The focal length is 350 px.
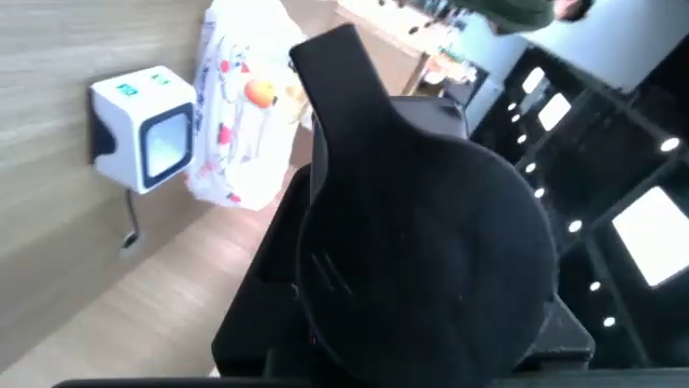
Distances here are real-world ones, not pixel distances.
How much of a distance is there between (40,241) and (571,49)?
14.109 ft

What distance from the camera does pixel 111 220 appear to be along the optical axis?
1.640ft

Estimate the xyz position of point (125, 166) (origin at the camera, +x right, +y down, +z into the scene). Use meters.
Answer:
(-0.236, -0.030, 0.378)

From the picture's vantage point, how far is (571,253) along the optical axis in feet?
11.276

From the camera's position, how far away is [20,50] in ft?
0.885

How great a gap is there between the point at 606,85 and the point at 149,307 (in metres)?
4.647

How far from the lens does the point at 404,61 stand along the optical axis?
0.877m

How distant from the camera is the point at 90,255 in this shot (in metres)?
0.495

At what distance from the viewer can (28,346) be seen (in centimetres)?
46.4

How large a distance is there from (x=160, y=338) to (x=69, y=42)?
1.461 feet

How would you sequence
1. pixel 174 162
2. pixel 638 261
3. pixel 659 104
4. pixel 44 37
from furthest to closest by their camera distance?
pixel 659 104
pixel 638 261
pixel 174 162
pixel 44 37

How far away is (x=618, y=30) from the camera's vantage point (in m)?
3.281

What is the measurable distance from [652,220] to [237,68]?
3.452m

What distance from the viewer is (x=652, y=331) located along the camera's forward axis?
2534mm

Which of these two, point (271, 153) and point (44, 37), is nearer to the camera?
point (44, 37)

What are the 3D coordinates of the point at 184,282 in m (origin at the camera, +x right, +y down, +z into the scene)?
(-0.292, 0.164, 0.645)

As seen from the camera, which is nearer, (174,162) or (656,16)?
(174,162)

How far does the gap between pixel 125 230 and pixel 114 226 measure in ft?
0.095

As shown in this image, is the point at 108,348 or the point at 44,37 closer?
the point at 44,37

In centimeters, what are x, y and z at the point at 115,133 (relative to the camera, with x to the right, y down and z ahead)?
(-23.3, -6.3, 35.7)

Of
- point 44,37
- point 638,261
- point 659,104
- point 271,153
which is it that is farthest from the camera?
point 659,104

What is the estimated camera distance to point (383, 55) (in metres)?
0.882

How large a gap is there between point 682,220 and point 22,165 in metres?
3.536
